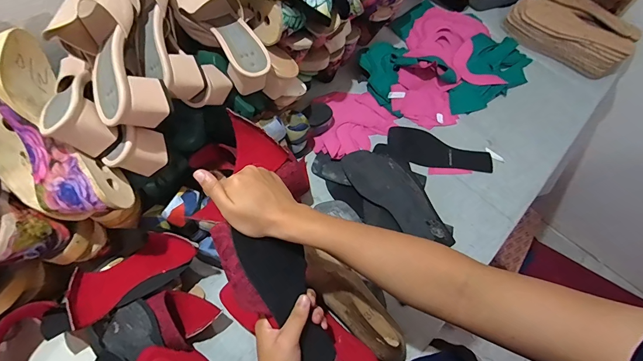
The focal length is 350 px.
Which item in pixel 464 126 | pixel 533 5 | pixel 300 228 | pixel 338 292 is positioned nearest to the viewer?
pixel 300 228

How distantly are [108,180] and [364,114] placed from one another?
1.546 ft

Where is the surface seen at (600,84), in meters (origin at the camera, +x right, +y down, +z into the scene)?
(0.622, -0.215, 0.779)

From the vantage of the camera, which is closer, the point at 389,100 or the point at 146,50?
the point at 146,50

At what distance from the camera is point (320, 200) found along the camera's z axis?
2.076 ft

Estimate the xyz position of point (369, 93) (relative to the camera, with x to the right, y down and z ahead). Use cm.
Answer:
(10.2, -18.3, 73.5)

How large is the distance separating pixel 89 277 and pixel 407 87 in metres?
0.650

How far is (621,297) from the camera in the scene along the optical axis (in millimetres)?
1361

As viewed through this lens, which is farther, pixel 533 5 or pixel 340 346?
pixel 533 5

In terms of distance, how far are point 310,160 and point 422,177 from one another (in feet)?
0.696

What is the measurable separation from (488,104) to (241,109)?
51.7 cm

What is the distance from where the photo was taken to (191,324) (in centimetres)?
51.6

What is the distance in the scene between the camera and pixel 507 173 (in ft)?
2.199

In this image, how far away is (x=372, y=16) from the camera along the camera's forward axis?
71.9 centimetres

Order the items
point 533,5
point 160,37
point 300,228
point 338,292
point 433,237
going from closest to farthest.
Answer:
point 300,228 < point 160,37 < point 338,292 < point 433,237 < point 533,5

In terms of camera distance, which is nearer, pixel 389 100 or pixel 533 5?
pixel 389 100

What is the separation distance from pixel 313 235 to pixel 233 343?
27.3cm

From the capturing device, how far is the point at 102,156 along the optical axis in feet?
1.396

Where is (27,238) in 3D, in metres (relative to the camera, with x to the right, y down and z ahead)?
(-0.340, 0.067, 0.403)

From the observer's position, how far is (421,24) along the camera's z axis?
831 mm

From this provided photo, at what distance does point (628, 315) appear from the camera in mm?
250

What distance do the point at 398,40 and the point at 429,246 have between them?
0.608 metres

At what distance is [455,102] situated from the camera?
0.733 meters
